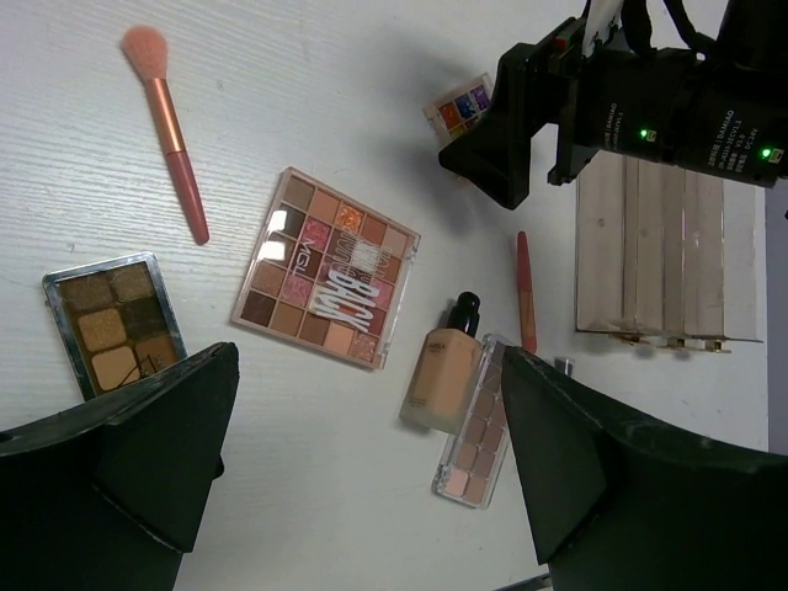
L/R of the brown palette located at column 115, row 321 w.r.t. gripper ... Left
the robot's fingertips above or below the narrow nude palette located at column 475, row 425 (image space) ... Above
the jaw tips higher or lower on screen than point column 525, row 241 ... Lower
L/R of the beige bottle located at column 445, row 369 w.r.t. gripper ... Right
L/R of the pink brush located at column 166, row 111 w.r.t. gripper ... Left
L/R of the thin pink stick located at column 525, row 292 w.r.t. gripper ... Right
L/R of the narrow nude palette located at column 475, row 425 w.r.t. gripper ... Right
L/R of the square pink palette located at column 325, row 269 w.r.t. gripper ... Left
